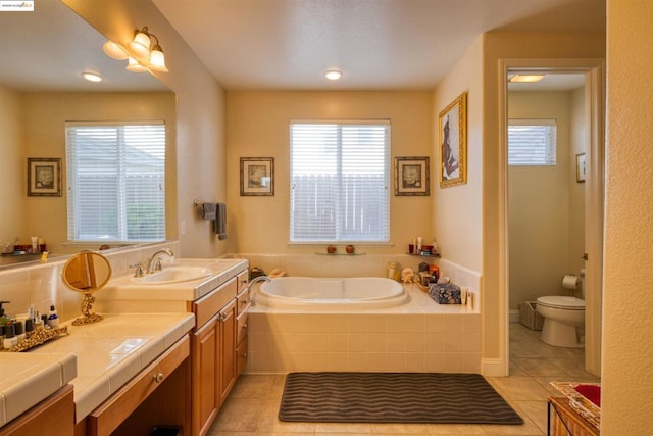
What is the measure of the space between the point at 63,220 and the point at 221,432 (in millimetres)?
1385

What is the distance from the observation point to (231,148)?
11.3ft

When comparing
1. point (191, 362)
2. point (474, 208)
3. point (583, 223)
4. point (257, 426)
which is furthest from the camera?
point (583, 223)

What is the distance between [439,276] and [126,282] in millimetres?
2687

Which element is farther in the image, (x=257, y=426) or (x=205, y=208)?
(x=205, y=208)

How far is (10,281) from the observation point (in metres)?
1.12

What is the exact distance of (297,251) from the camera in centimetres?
348

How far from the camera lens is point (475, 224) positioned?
2422mm

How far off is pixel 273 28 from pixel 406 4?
0.93m

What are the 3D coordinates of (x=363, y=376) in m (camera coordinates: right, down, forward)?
(0.28, 1.18, 2.29)

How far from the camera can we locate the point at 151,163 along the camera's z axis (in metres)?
1.98

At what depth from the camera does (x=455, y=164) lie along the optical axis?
280 centimetres

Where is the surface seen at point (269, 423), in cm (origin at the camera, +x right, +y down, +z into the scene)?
(-34, 122, 182)

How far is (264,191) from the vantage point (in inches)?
136

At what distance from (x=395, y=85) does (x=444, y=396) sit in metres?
2.87

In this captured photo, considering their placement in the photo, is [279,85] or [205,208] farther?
[279,85]

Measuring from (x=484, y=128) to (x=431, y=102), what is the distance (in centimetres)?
128

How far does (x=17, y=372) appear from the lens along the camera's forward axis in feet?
2.00

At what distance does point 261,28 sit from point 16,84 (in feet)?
5.05

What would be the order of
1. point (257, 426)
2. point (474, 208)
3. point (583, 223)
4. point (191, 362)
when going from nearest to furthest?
point (191, 362) < point (257, 426) < point (474, 208) < point (583, 223)

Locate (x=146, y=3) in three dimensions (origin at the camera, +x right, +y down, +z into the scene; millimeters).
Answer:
(-1132, -1347, 1925)

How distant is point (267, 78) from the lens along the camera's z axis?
121 inches

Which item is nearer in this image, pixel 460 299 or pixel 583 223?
pixel 460 299
